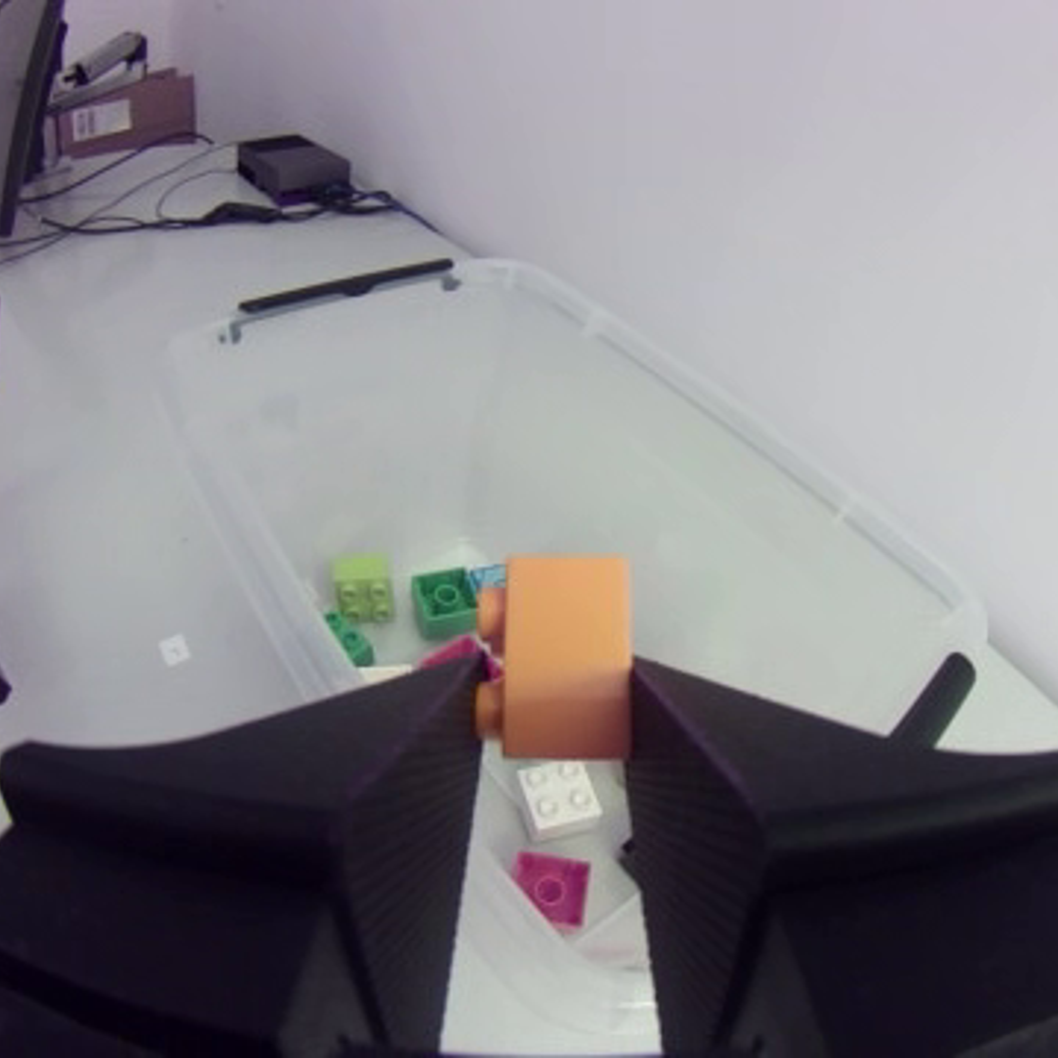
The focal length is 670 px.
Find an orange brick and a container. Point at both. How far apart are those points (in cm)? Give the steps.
Orange brick: at (565, 648), depth ≈ 9.7 cm
Container: at (827, 506), depth ≈ 23.4 cm
Gap across the image ≈ 9.9 cm
Depth gap = 23.4 - 9.7 = 13.7 cm
Straight-line distance = √(gap across the image² + depth gap²) = √(9.9² + 13.7²) = 16.9 cm
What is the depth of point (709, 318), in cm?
56.7
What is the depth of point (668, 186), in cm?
54.8
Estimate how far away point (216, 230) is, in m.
0.75
